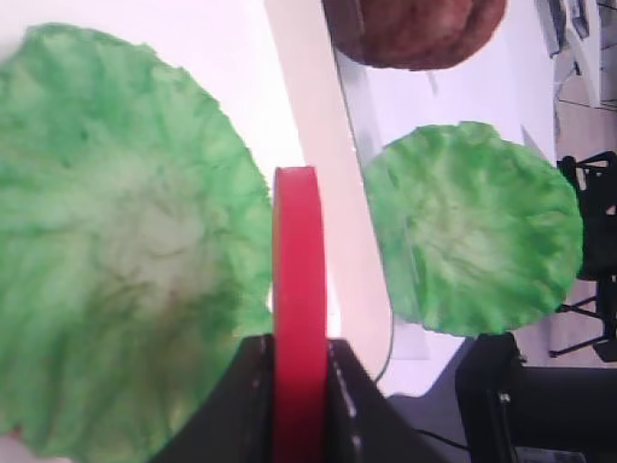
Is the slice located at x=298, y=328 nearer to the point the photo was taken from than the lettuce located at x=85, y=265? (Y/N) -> Y
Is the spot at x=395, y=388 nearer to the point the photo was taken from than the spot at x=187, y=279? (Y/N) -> N
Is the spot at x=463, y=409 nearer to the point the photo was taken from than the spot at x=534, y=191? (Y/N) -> N
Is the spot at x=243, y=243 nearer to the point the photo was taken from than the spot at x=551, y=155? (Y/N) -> Y
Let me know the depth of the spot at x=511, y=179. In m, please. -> 0.300 metres
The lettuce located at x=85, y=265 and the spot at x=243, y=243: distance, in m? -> 0.061 metres
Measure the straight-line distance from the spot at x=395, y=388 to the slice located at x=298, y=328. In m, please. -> 0.250 metres
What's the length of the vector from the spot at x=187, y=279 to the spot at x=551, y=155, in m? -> 0.977 metres
